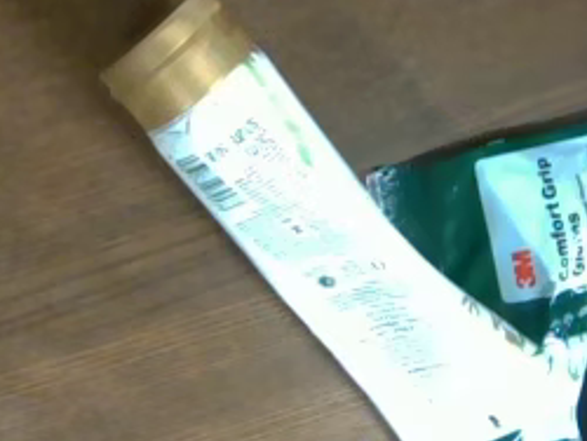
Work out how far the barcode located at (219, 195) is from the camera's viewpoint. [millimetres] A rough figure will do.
253
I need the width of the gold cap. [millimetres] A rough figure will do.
26
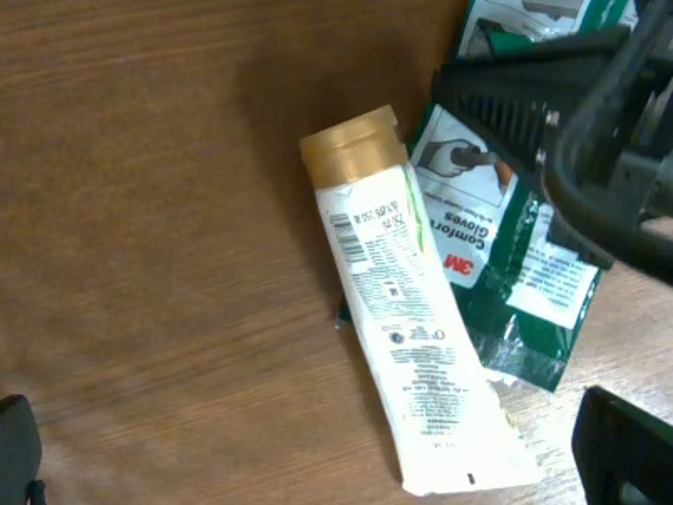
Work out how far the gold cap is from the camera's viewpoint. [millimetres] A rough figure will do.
241
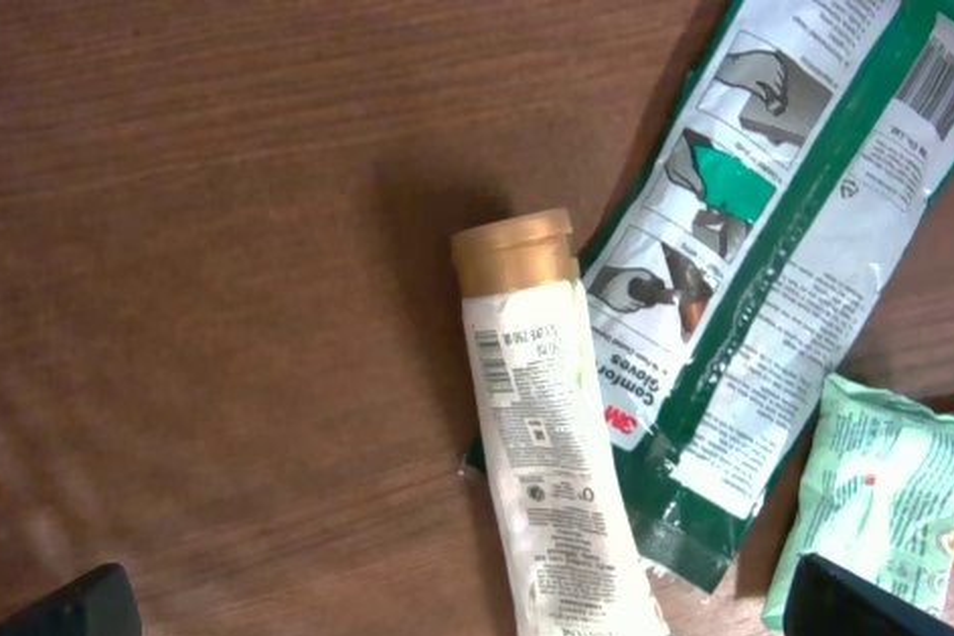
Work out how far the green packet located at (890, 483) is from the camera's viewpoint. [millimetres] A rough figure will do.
292
